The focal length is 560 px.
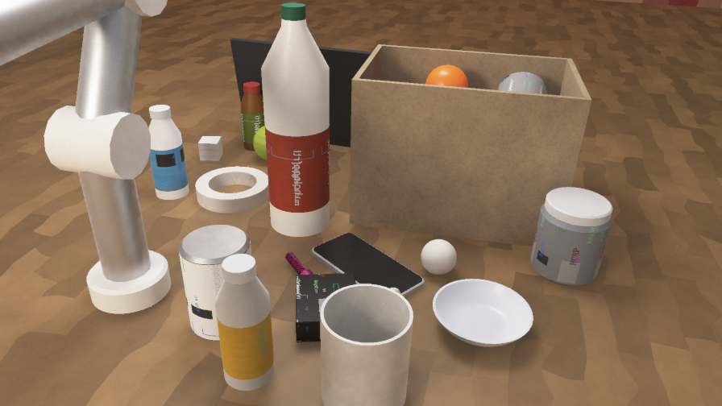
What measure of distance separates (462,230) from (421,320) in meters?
0.20

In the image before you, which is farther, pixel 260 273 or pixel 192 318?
pixel 260 273

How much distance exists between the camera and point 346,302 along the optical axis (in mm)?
547

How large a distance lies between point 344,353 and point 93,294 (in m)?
0.34

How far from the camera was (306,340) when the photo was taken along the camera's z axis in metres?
0.62

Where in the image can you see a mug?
(364, 362)

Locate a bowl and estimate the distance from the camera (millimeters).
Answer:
(482, 312), 664 millimeters

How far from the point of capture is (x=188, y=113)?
1.23m

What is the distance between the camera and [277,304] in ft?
2.21

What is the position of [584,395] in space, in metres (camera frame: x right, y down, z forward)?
(0.224, 0.193, 0.563)

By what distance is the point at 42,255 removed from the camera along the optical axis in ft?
2.46

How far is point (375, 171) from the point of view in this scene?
78.9cm

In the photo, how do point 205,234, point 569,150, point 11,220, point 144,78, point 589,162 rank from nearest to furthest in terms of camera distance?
point 205,234 → point 569,150 → point 11,220 → point 589,162 → point 144,78

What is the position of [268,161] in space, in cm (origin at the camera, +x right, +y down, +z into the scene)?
(-12.7, -5.7, 77.1)

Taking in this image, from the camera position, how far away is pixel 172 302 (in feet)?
2.20

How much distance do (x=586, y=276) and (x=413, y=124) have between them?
294 mm

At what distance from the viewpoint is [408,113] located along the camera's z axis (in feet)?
2.43

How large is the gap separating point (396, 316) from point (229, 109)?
84.9 centimetres

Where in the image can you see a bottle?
[296,127]

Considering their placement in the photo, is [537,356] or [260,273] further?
[260,273]
